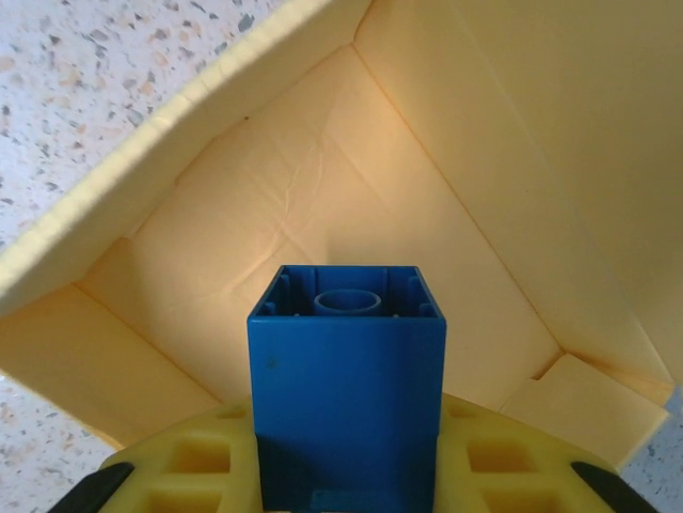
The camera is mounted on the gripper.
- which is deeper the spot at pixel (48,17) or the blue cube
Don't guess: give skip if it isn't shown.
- the spot at pixel (48,17)
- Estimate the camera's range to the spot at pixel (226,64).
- 7.1 cm
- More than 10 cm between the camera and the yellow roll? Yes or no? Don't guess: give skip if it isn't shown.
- skip
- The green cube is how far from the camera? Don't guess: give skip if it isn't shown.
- skip
